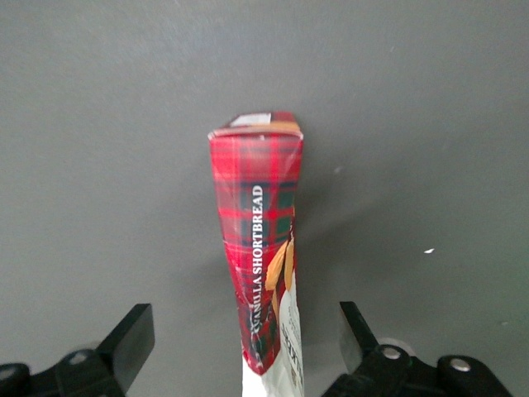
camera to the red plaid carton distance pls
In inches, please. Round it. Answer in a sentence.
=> The red plaid carton sits 6 in from the camera.
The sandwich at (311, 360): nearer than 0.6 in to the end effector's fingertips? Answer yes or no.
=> I don't see any sandwich in this image.
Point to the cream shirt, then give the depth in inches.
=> This photo doesn't show any cream shirt.
